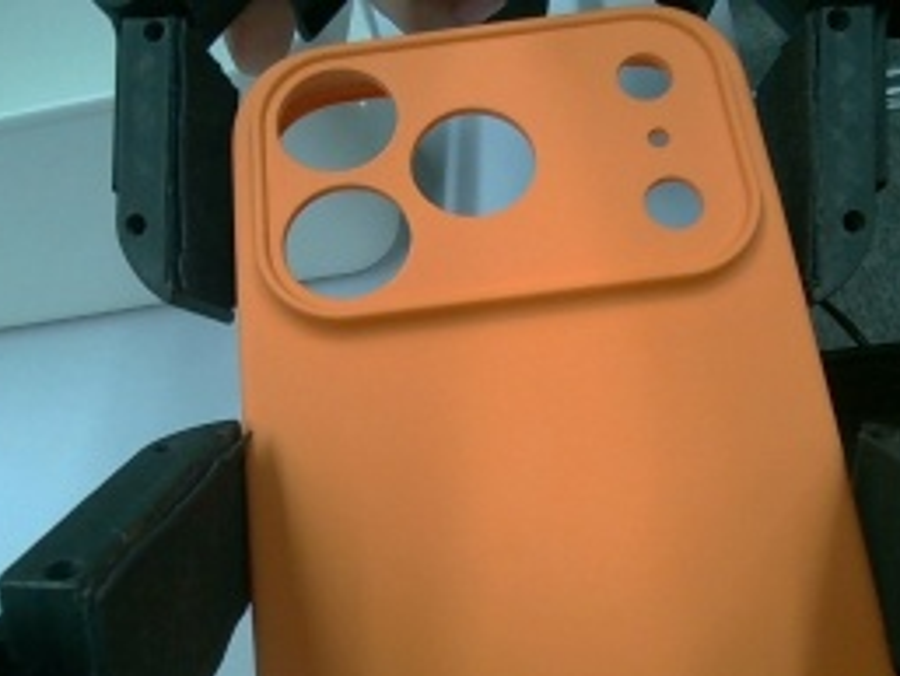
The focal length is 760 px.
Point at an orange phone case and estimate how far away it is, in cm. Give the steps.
Location: (572, 653)
Opposite edges: (253, 452), (830, 421)
Size in pixels = sqrt((830 - 253)**2 + (452 - 421)**2) = 578 px
Real size ~ 6.7 cm
Distance = focal length * real size / size in pixels = 760 * 6.7 / 578 = 8.8 cm
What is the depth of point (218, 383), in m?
0.273
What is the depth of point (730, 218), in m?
0.093
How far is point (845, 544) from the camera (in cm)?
8.4
